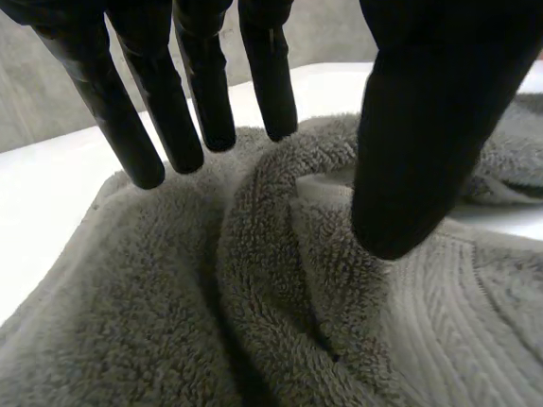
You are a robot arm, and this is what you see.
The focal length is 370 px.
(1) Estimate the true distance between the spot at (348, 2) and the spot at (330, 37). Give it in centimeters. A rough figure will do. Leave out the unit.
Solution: 10
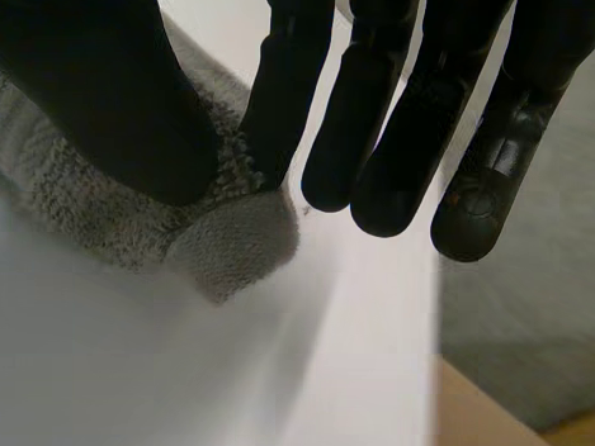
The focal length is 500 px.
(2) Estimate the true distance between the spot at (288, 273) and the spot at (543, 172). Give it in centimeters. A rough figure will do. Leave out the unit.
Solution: 54
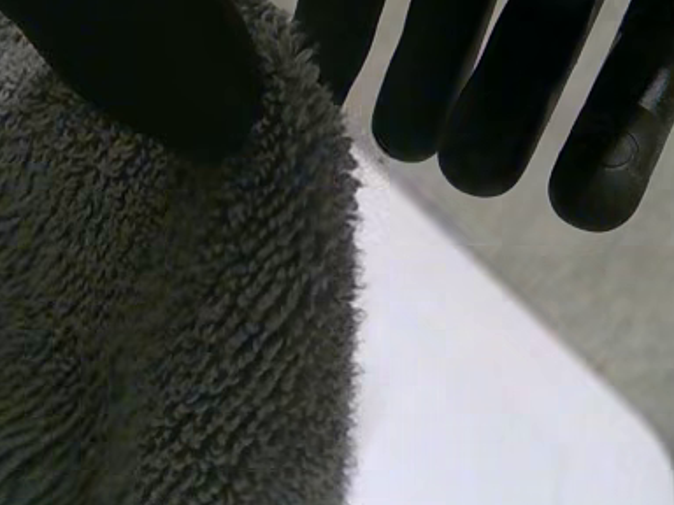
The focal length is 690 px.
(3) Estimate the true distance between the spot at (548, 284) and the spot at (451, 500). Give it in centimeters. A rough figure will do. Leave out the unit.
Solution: 33
